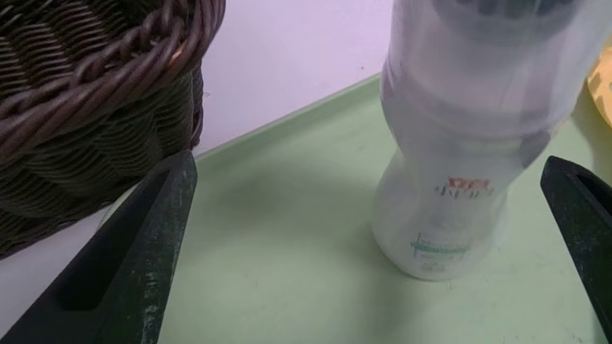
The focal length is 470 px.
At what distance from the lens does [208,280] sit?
0.655 ft

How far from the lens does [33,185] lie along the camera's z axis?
171mm

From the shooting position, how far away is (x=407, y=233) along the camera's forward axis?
0.501 ft

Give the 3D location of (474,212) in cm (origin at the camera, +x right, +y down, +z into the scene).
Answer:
(4.7, 1.1, 12.5)

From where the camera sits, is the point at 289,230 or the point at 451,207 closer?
the point at 451,207

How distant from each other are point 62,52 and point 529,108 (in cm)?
25.8

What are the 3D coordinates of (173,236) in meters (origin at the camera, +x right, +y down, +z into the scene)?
(-0.030, 0.015, 0.107)

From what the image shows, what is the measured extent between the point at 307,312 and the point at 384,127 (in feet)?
0.31

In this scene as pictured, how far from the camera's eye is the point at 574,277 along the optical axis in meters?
0.18

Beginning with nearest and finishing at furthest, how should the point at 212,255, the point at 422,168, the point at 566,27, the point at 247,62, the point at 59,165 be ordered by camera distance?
1. the point at 566,27
2. the point at 422,168
3. the point at 59,165
4. the point at 212,255
5. the point at 247,62

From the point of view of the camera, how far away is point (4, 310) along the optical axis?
0.21 m

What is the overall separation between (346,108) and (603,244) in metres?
0.15

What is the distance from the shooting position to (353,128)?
0.23 meters

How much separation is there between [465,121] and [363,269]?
11.7 cm

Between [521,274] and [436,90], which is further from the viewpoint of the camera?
[521,274]

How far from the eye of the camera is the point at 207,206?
21.7 cm

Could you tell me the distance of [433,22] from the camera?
76mm

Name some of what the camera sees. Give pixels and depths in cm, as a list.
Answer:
- bottle (441, 209): 12.5 cm
